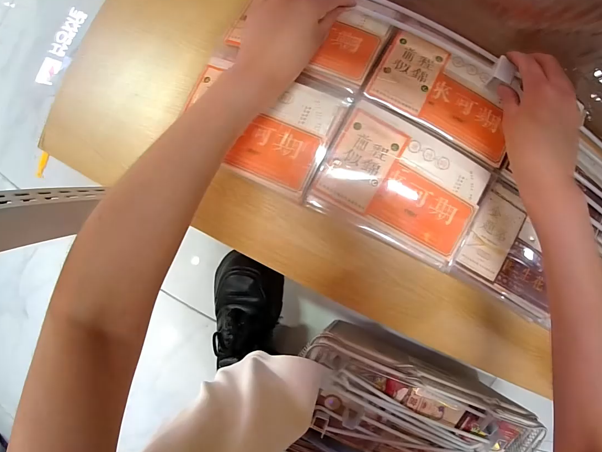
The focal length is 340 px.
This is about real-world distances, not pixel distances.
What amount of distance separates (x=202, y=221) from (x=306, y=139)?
0.183 m

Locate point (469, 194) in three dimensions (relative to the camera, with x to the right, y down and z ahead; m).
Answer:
(0.152, -0.032, 0.284)

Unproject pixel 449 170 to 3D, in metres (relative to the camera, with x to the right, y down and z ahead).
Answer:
(0.132, -0.053, 0.283)

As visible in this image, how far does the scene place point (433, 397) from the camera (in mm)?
378

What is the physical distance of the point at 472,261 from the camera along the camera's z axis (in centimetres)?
29.9

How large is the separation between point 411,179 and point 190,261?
1.279 feet

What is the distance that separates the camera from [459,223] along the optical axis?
0.947ft

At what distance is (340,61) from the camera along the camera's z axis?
28.6 cm

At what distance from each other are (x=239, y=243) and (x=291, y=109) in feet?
0.593

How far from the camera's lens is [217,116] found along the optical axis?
230 millimetres

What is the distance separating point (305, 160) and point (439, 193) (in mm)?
123

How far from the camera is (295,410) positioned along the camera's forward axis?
299 mm

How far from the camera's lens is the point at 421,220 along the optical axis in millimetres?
292

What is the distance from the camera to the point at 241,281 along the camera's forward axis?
47.7 cm

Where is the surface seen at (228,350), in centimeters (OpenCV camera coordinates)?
(-9.9, 16.2, 42.5)

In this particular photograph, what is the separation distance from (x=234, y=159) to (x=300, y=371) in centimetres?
22.4

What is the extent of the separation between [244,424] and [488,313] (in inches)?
12.74

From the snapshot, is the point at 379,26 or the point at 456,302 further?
the point at 456,302

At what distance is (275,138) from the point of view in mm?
301

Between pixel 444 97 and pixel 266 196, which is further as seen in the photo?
pixel 266 196

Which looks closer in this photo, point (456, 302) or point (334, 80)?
point (334, 80)
